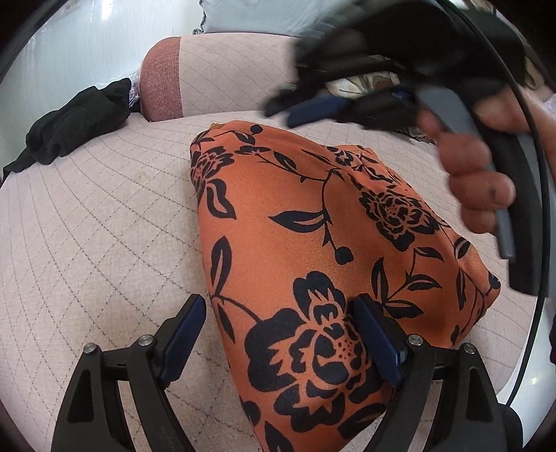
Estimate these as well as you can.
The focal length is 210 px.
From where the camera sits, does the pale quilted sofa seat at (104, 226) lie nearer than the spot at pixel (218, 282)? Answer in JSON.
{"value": false}
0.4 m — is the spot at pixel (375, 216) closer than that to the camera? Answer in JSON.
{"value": true}
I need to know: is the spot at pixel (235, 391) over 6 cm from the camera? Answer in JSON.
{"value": true}
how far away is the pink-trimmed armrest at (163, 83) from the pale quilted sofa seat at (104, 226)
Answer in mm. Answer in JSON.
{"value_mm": 364}
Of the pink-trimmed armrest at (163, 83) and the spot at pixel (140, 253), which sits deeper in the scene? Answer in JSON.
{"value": "pink-trimmed armrest at (163, 83)"}
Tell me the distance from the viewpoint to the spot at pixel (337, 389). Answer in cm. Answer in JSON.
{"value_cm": 7.1}
